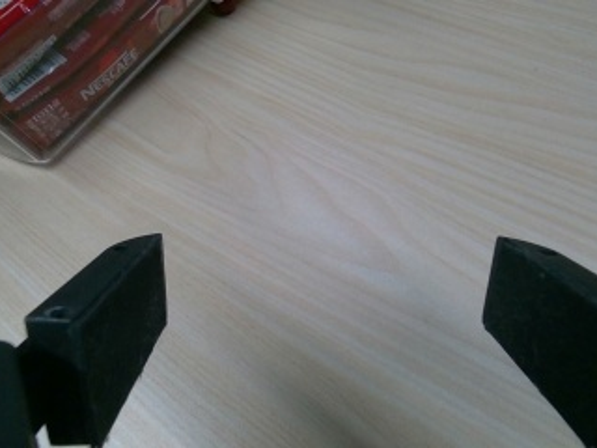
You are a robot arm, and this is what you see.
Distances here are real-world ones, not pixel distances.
**Any idea how far pixel (318,327) is from pixel (260,325)?**
23 mm.

**Check which of pixel (465,21) and pixel (241,182) is farther from the camera.**
Pixel (465,21).

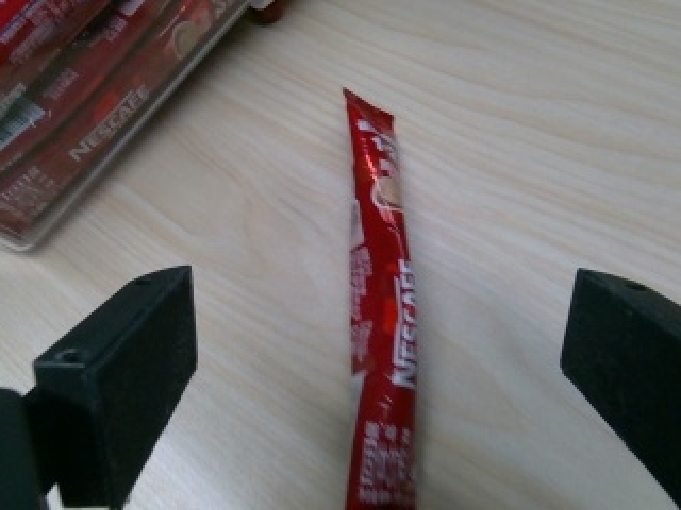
**Any idea how far pixel (22,368) is from pixel (184,143)?**
104 mm.

**Check which of pixel (22,368) and pixel (184,143) is farther from the camera.**
Pixel (184,143).

